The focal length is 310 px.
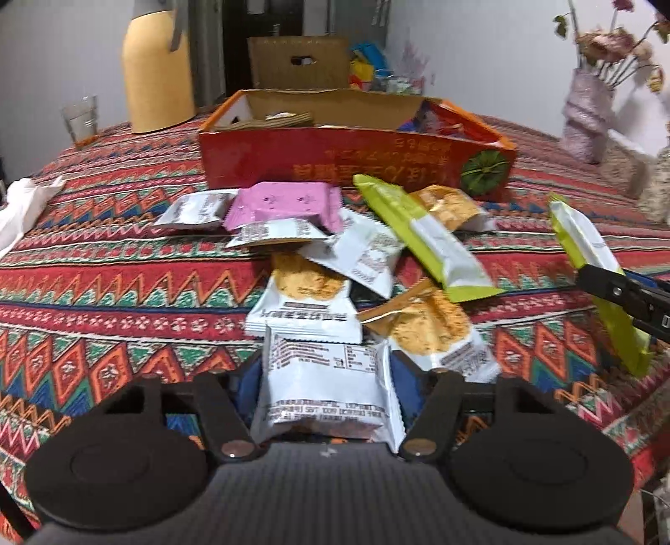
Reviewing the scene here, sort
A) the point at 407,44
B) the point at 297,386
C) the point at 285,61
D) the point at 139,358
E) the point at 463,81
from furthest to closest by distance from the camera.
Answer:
the point at 407,44 > the point at 463,81 > the point at 285,61 > the point at 139,358 > the point at 297,386

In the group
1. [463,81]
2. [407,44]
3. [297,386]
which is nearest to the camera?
[297,386]

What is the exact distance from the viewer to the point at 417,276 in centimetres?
22.1

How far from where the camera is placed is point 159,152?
0.393 meters

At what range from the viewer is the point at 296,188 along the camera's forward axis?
0.263 meters

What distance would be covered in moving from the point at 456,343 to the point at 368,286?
2.49 inches

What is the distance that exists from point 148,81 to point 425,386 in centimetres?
62.5

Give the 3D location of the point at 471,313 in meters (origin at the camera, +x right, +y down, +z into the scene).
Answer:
(0.095, 0.022, 0.195)

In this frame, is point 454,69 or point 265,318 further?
point 454,69

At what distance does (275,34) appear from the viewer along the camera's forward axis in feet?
11.152

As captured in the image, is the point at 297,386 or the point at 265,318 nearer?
the point at 297,386

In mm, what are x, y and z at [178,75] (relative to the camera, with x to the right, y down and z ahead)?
(-284, -383, 444)

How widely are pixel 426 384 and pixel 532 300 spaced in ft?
0.537

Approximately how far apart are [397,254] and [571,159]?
68.1 cm

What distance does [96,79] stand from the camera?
1.727 metres

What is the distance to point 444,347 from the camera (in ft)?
0.504

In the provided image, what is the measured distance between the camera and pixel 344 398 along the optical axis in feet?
0.402

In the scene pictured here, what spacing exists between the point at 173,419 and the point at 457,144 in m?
0.311

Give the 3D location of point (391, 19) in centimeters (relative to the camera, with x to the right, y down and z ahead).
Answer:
(55.2, -233.1, 205.1)

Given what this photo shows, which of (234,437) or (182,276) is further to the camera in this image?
(182,276)

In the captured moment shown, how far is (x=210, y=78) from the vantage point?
3174 millimetres

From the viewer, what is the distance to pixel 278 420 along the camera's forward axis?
113 millimetres

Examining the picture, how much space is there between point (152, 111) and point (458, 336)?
609 mm
